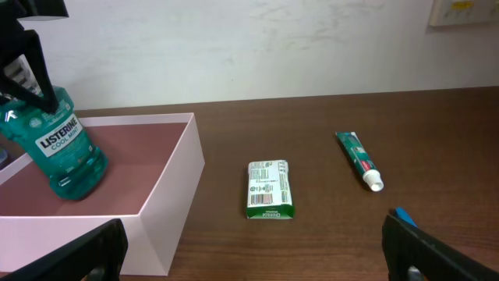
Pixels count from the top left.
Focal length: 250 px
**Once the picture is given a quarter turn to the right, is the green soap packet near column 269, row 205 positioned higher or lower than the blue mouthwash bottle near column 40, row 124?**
lower

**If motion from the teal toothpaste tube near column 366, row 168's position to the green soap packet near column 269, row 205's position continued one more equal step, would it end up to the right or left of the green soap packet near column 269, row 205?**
left

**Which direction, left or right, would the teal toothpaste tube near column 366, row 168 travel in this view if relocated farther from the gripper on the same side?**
right

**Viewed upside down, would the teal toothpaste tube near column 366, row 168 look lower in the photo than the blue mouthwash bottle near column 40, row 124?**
no

